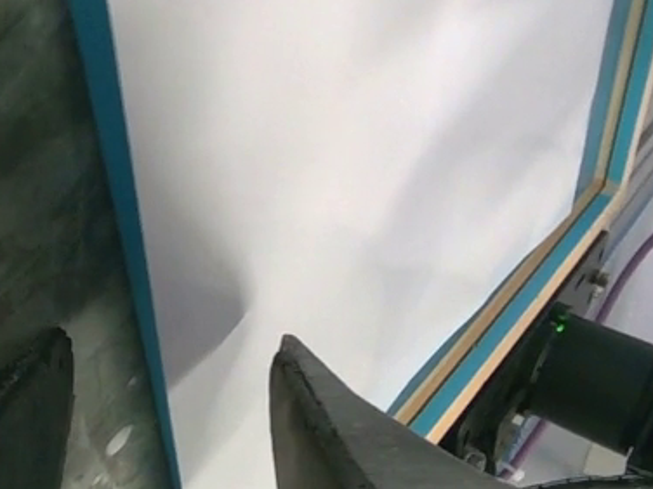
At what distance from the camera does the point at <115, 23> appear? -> 12.6 cm
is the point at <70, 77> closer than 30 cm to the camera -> Yes
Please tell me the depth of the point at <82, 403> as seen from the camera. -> 15.7 cm
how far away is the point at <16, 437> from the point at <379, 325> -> 18.5 cm
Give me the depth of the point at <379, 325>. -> 26.7 cm
